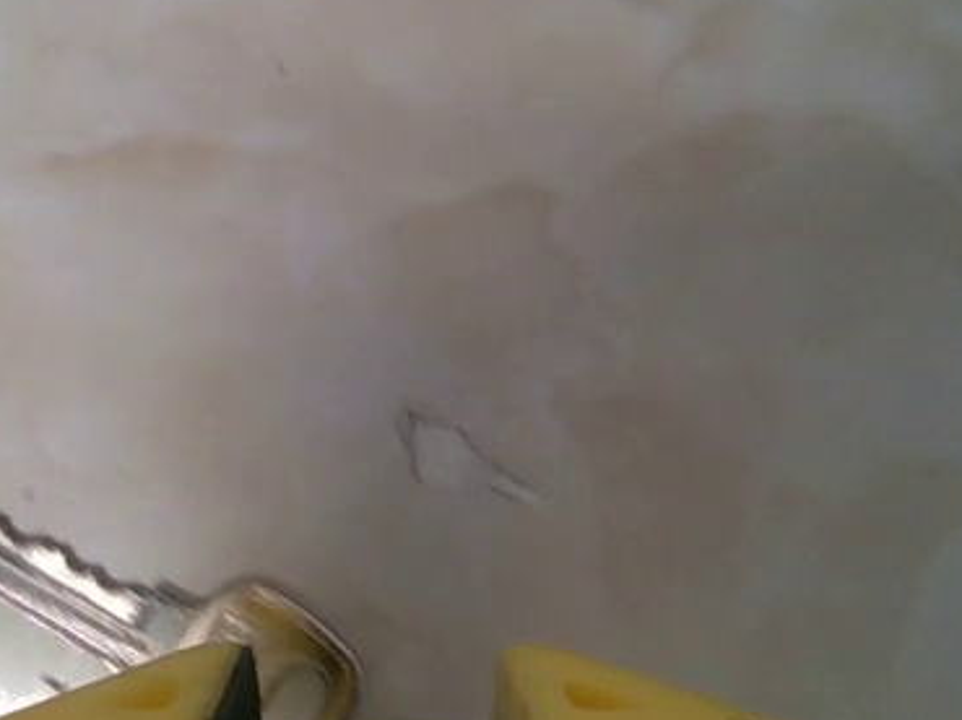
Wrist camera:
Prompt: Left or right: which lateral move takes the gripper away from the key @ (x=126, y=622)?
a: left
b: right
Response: b

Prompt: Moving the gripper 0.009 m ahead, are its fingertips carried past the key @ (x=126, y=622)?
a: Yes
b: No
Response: b

